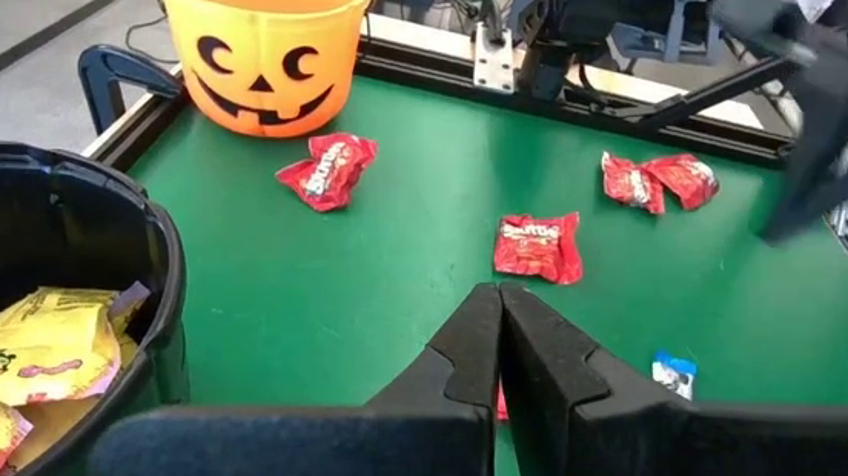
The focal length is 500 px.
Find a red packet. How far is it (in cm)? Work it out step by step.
Position in the image: (536, 252)
Edges: (494, 251), (577, 247)
Span in the image = √((577 − 494)² + (251 − 247)²) = 83 px
Real span ≈ 7.2 cm
Distance from the camera = focal length × real span / span in the image = 500 × 7.2 / 83 = 43.4 cm
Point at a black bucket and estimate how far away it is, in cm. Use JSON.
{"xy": [65, 229], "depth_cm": 25.2}
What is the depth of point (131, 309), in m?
0.256
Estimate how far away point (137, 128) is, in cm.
43.5
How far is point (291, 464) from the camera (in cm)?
3.6
